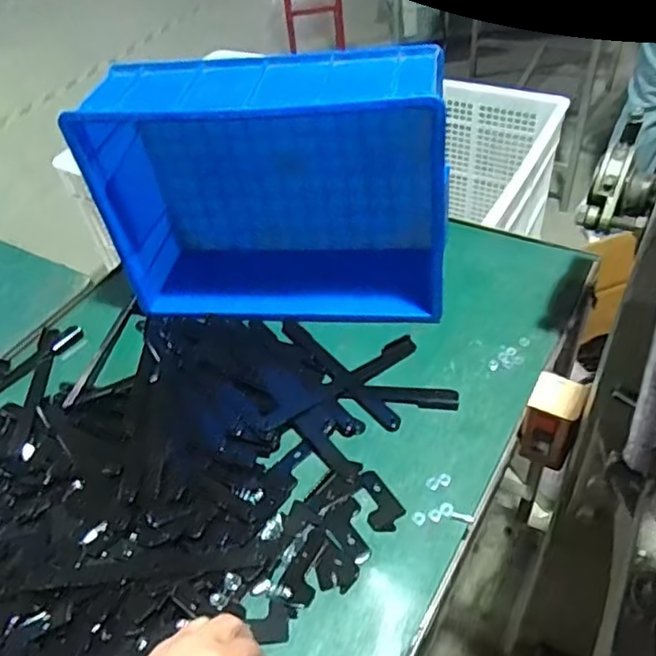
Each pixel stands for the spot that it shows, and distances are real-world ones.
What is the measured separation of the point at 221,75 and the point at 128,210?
7.69 inches

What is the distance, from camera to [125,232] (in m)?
0.742

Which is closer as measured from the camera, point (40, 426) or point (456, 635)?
point (40, 426)

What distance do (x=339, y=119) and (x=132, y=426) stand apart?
1.386ft

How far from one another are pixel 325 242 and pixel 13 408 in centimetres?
44.5

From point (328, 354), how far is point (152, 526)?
10.83 inches

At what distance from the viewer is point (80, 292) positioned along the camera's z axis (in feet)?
2.793

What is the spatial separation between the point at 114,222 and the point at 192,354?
0.579 ft

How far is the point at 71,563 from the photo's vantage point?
57.4cm

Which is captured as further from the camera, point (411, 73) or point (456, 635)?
point (456, 635)

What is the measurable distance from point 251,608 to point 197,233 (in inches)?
20.46

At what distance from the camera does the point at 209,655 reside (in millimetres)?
450

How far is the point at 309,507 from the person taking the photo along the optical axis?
611 mm

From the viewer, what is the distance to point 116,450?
0.655m

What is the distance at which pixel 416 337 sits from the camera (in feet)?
2.457

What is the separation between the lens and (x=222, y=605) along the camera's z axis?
1.814 feet

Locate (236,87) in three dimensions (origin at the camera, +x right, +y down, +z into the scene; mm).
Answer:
(-97, -253, 650)

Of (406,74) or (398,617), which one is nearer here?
(398,617)

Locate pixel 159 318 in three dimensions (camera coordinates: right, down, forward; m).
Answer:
(-0.220, -0.012, 0.807)

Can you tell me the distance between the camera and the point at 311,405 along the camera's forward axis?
689 mm

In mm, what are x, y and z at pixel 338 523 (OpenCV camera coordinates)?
(10, 190, 600)

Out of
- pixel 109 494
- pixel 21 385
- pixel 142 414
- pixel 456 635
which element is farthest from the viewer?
pixel 456 635

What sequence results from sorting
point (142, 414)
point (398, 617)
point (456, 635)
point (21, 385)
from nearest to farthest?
1. point (398, 617)
2. point (142, 414)
3. point (21, 385)
4. point (456, 635)
